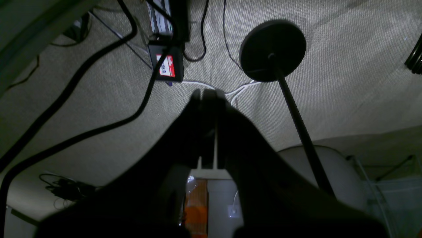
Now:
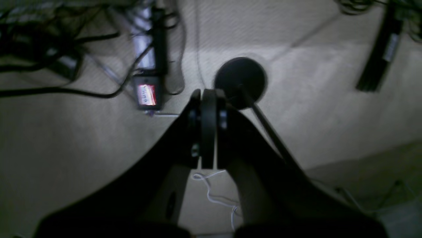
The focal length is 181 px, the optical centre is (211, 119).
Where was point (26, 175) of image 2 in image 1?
[54, 126]
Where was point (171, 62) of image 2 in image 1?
[192, 23]
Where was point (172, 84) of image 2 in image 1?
[192, 49]
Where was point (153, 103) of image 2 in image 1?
[171, 74]
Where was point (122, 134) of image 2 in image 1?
[139, 97]
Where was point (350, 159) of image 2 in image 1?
[372, 132]
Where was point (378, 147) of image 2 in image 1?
[408, 124]
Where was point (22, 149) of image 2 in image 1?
[45, 105]
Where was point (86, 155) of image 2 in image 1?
[106, 113]
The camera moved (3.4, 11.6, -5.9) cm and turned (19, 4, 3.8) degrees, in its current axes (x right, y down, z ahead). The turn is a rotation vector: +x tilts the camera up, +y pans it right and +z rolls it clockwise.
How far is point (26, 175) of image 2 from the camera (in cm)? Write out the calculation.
In image 1: (54, 126)
Lens distortion: small
Corrected for the turn = (54, 126) rotated by (-19, -4, -3.8) degrees = (18, 205)
Parallax in y = 205 - 175 = 30 px
Pixels from centre = 205 - 119 = 86 px
Depth = (focal length · move down - pixels from centre · move ahead) / parallax = (181 · 11.6 - 86 · (-5.9)) / 30 = (2099.6 - (-507.4)) / 30 = 2607 / 30 = 86.9 cm
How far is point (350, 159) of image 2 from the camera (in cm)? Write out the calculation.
In image 1: (372, 132)
Lens distortion: small
Corrected for the turn = (372, 132) rotated by (-19, -4, -3.8) degrees = (363, 182)
Parallax in y = 182 - 159 = 23 px
Pixels from centre = 182 - 119 = 63 px
Depth = (focal length · move down - pixels from centre · move ahead) / parallax = (181 · 11.6 - 63 · (-5.9)) / 23 = (2099.6 - (-371.7)) / 23 = 2471.3 / 23 = 107.4 cm
